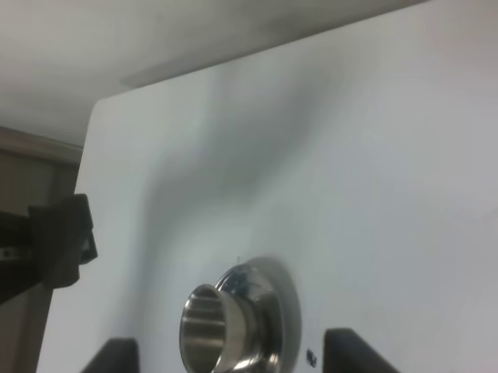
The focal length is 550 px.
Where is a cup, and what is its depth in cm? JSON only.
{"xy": [219, 336], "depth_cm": 34.2}
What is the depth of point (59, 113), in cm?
86.4
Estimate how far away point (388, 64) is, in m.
0.32
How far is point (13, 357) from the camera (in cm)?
112.4
